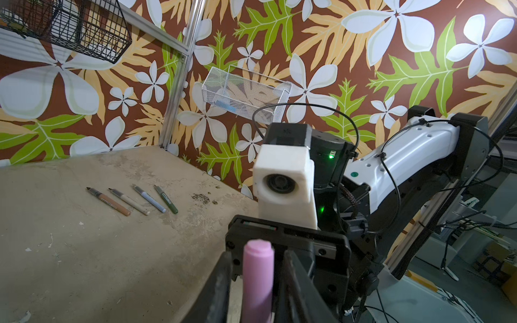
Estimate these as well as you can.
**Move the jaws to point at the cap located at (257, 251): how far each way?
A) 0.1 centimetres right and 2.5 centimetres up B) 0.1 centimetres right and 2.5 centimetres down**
A

